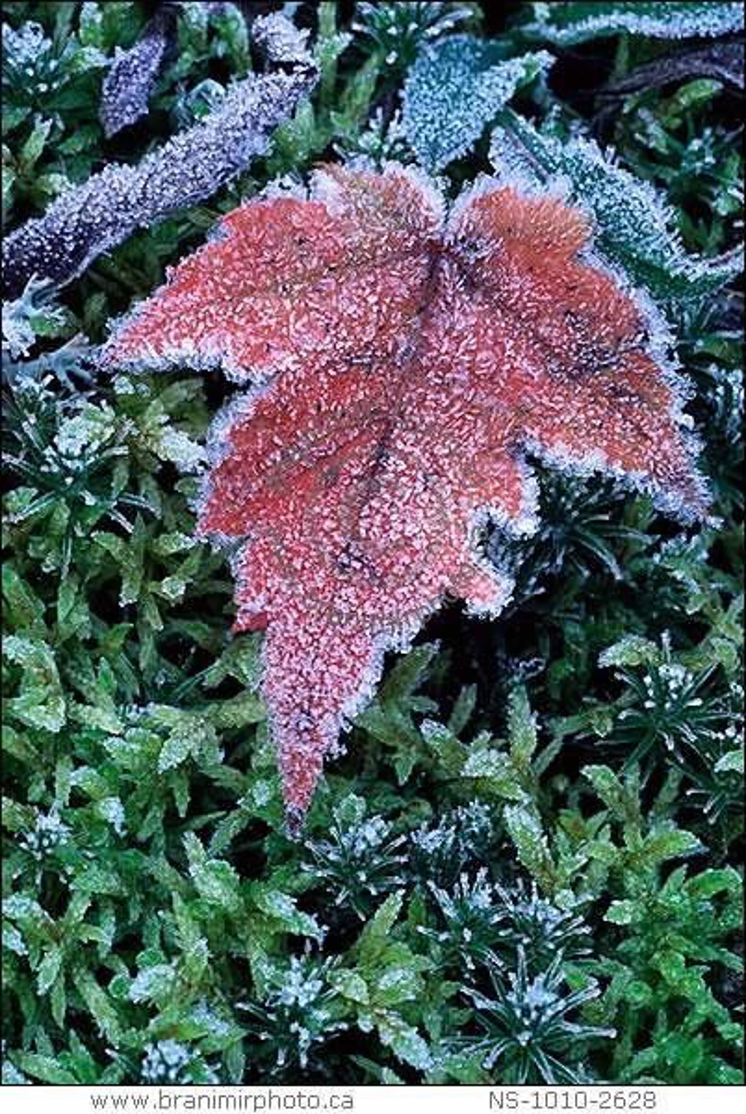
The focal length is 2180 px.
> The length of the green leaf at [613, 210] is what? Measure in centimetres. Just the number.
2.9
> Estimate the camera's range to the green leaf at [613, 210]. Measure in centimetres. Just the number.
23.2
